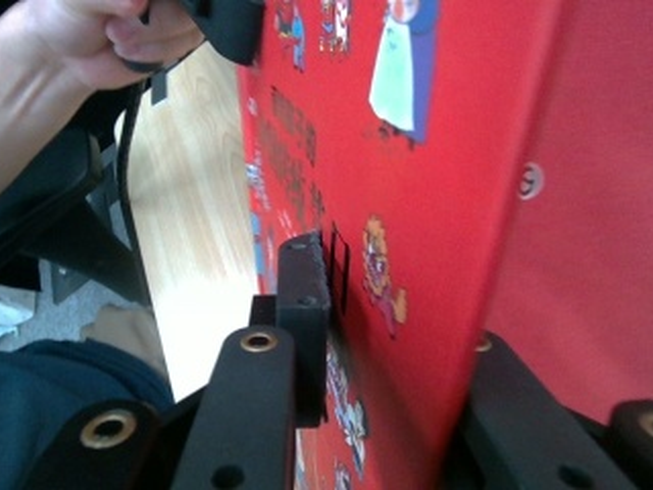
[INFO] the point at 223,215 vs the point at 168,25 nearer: The point at 168,25.
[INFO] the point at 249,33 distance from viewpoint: 5.6 inches.
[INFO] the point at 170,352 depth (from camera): 14.4 inches.
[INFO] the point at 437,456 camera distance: 2.3 inches.
